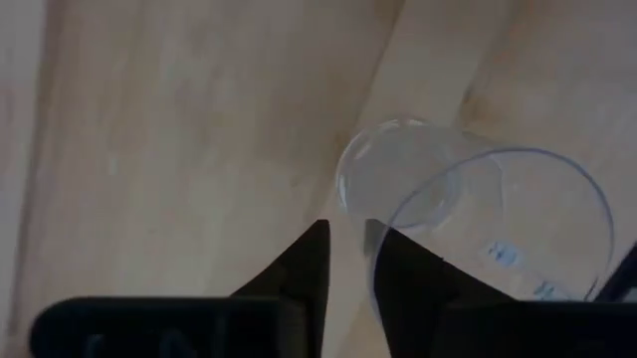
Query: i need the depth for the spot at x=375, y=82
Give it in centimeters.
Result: 15.6 cm
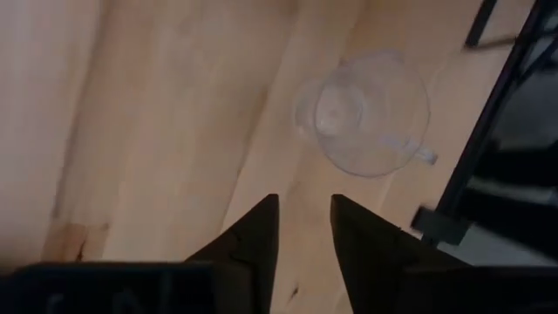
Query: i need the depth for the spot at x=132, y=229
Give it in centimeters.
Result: 25.3 cm
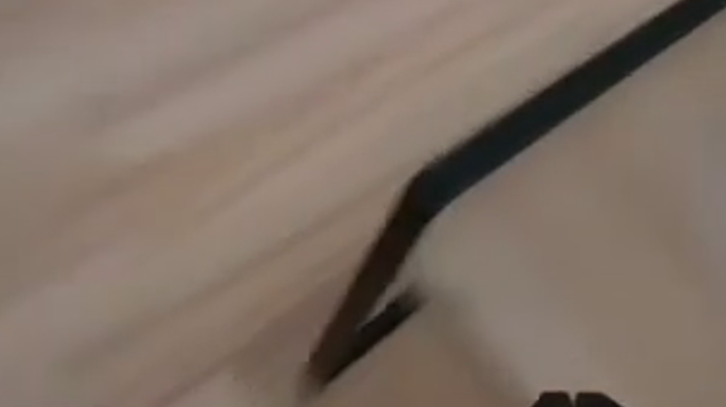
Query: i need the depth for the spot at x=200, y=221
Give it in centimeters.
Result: 37.4 cm
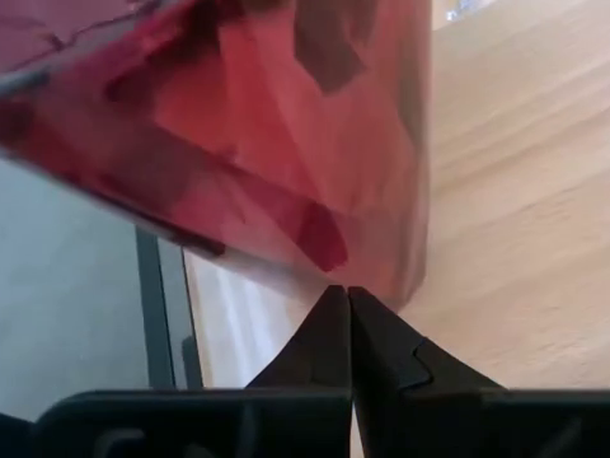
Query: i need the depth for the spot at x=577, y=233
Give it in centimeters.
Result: 16.2 cm
